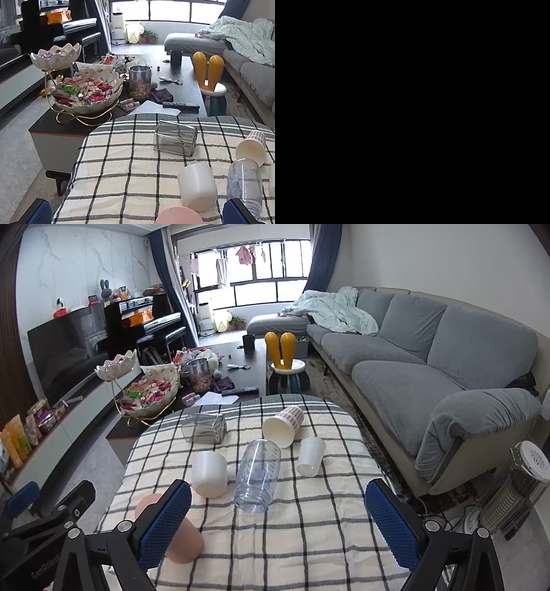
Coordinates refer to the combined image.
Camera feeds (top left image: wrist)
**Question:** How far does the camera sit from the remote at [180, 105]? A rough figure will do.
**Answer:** It's 87 centimetres away.

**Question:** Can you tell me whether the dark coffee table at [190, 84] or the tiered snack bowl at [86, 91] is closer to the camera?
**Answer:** The nearer one is the tiered snack bowl.

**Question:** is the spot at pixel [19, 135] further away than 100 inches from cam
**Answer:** No.

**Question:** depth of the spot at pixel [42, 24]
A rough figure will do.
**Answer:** It's roughly 215 centimetres from the lens.

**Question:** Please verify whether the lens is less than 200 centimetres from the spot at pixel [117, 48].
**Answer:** No.

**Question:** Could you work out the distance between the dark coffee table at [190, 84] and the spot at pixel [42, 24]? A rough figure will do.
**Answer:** Somewhere around 196 centimetres.

